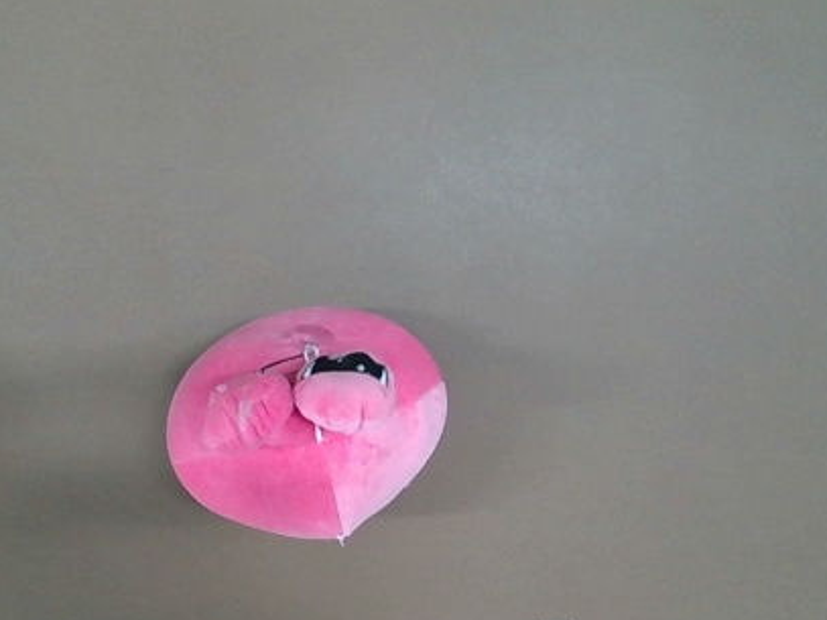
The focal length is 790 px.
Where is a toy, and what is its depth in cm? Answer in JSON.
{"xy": [309, 419], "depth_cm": 45.2}
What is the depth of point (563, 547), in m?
0.62
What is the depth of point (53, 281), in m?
0.60
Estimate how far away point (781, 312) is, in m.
0.59
